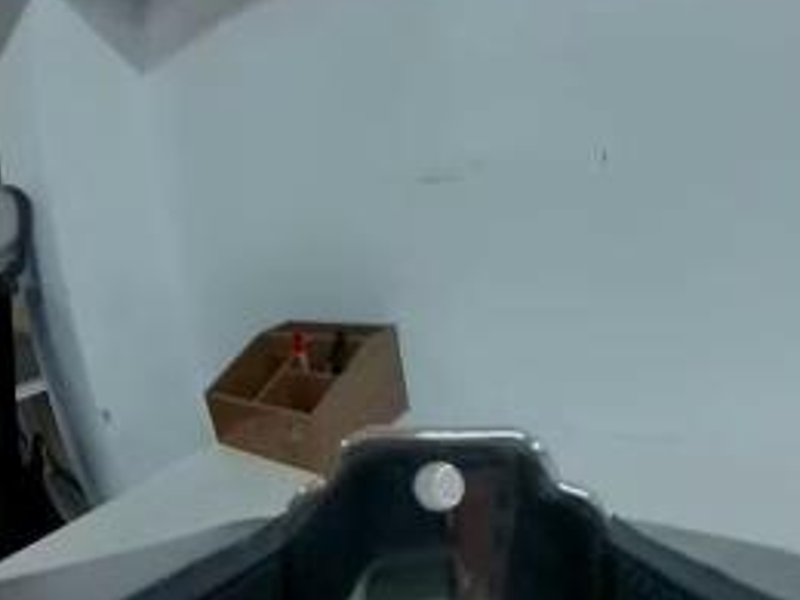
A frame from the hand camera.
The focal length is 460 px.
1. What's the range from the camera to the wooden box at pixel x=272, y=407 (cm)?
It's about 46.9 cm away.
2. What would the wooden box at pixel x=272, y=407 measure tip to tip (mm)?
Around 248 mm long.
